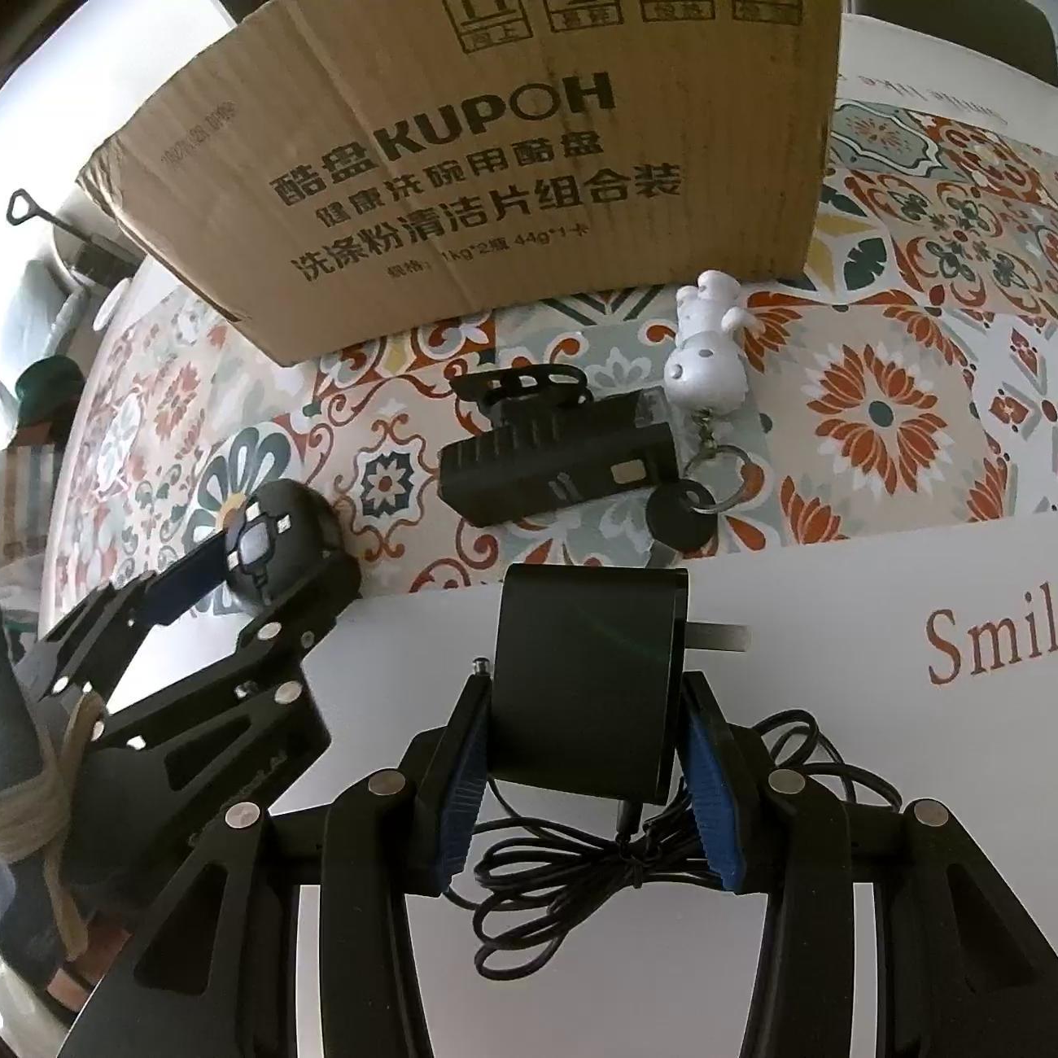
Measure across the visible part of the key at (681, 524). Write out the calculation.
Real span ≈ 2.2 cm
Edges: (680, 480), (682, 553)
Apparent span = √((682 − 680)² + (553 − 480)²) = 73 px
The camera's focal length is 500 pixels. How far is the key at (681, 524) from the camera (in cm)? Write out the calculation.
Distance from the camera = focal length × real span / apparent span = 500 × 2.2 / 73 = 15.1 cm
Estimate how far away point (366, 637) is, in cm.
16.8
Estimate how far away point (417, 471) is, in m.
0.177
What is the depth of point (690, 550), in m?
0.150
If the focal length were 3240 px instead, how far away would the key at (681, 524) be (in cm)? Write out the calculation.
Distance from the camera = focal length × real span / apparent span = 3240 × 2.2 / 73 = 97.6 cm
